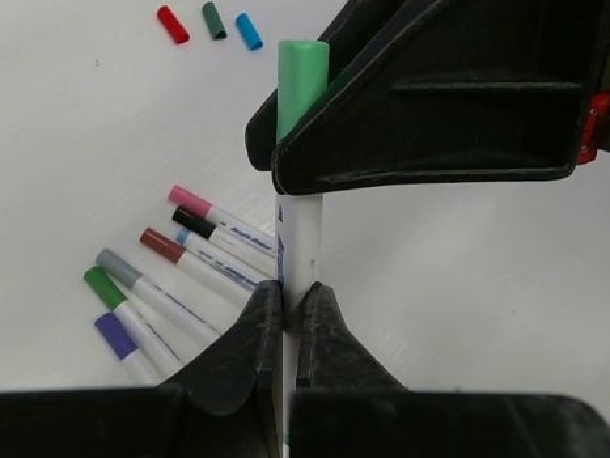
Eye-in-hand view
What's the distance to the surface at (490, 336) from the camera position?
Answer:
42.8 centimeters
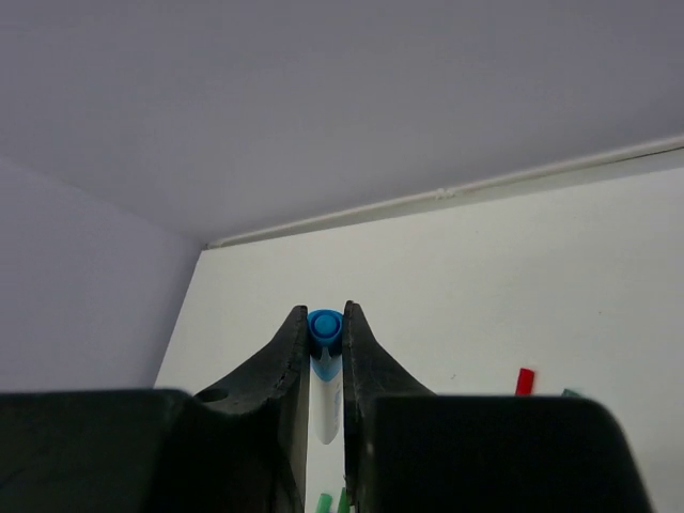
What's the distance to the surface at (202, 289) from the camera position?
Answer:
85.1 centimeters
